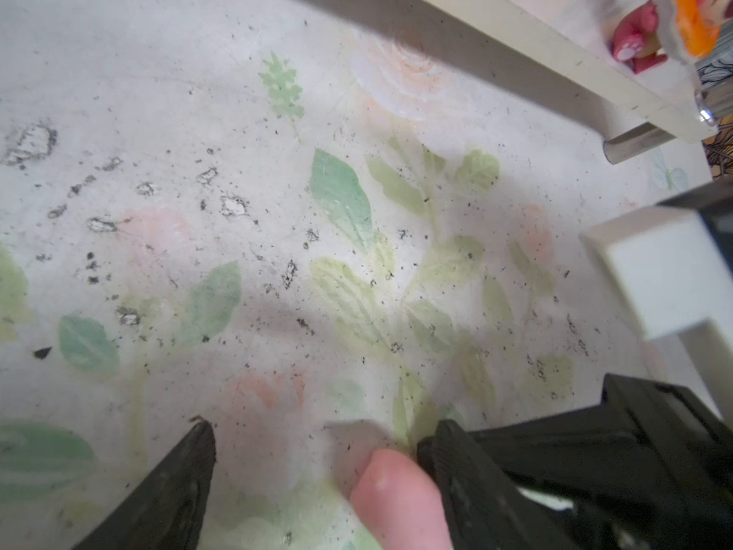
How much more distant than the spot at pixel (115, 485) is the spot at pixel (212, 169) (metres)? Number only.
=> 0.034
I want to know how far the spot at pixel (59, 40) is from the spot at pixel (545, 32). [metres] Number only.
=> 0.224
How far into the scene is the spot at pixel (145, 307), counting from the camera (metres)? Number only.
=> 0.103
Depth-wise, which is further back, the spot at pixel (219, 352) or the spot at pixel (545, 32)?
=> spot at pixel (545, 32)
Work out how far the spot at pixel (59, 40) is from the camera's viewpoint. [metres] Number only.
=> 0.101
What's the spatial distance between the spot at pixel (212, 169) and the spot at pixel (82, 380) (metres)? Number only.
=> 0.086
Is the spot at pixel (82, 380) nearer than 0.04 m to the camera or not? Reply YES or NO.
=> NO
